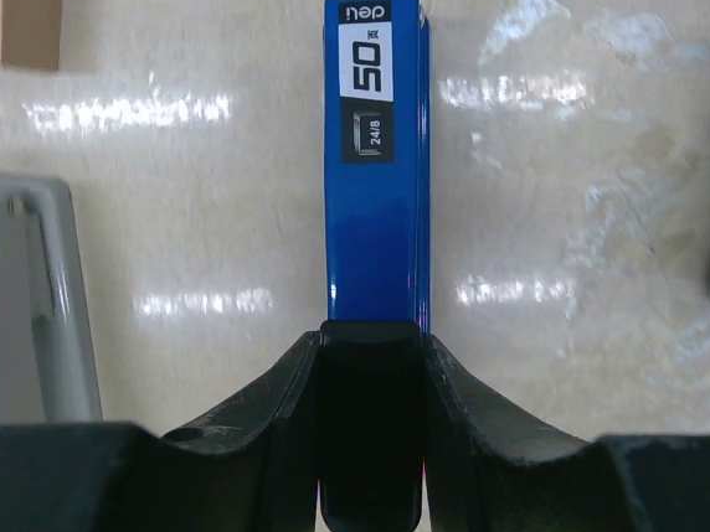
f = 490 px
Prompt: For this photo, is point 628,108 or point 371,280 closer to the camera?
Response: Point 371,280

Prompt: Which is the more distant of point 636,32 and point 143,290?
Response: Point 143,290

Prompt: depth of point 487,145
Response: 0.168 m

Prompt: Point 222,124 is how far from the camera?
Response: 0.173 m

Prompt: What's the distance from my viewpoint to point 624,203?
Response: 0.170 m

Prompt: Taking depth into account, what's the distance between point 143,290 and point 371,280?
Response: 0.104 m

